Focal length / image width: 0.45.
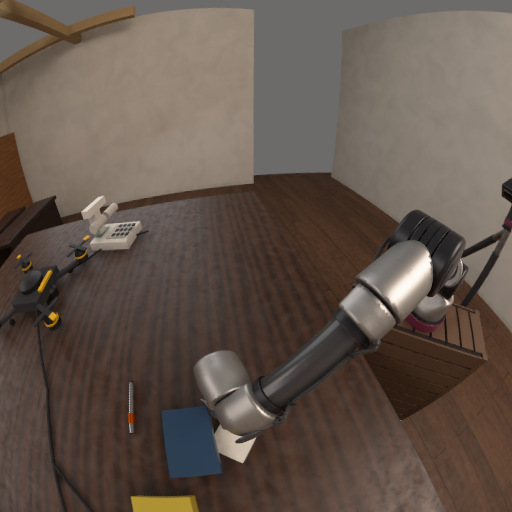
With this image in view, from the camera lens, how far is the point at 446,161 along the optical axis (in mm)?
1961

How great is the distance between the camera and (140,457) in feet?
1.24

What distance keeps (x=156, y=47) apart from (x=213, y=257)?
11.913 feet

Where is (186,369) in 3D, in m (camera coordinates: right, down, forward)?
(-0.209, 0.341, 0.614)

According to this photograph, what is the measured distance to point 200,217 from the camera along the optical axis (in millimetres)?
1373

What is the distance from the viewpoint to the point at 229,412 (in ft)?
0.86

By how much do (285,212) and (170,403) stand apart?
289.9 centimetres

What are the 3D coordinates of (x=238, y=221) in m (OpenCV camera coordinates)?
(-0.102, -0.201, 1.328)

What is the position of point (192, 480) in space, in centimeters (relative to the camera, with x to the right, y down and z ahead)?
(-15.3, 54.1, 35.1)

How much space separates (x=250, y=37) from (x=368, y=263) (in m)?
3.78

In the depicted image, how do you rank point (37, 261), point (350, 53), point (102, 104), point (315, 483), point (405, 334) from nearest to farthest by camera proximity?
point (315, 483) < point (405, 334) < point (37, 261) < point (102, 104) < point (350, 53)

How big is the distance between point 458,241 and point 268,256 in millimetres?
864

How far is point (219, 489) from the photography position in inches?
13.32

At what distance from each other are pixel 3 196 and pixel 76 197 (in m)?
1.48

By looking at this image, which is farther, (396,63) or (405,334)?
(396,63)

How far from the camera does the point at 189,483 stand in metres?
0.34

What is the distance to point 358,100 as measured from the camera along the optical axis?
3141 millimetres

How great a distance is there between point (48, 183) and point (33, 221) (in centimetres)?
168.7

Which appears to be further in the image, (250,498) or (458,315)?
(458,315)

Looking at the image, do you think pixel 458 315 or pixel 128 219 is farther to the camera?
pixel 128 219

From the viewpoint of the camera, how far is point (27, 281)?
0.69 m

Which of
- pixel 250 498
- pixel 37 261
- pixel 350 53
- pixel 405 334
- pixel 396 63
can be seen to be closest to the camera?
pixel 250 498

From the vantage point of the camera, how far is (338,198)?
11.967ft
